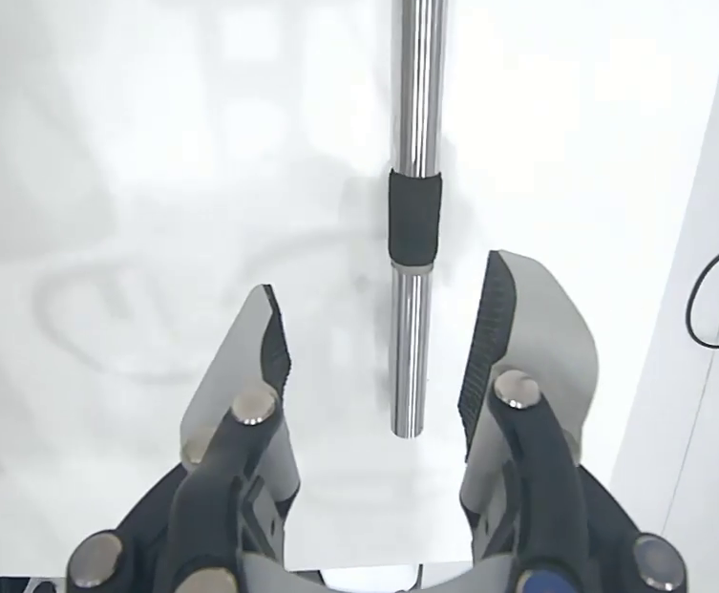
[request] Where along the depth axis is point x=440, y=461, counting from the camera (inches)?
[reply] ~9.7 in.
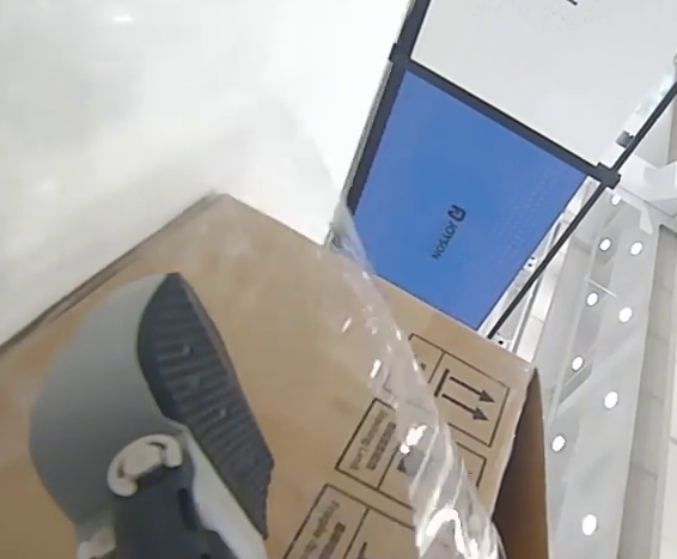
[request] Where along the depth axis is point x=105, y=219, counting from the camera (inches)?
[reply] ~8.3 in.
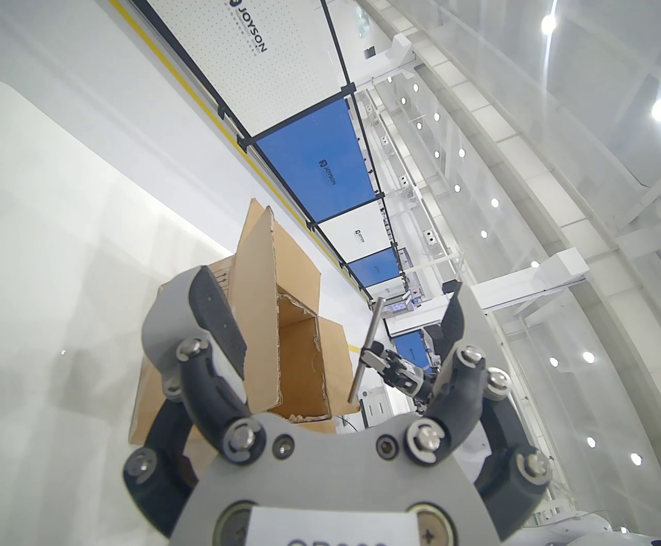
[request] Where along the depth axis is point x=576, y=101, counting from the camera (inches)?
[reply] ~154.2 in.
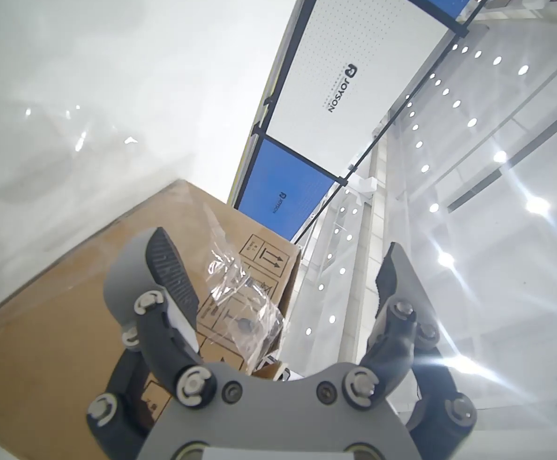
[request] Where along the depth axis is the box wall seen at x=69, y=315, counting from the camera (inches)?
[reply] ~5.3 in.
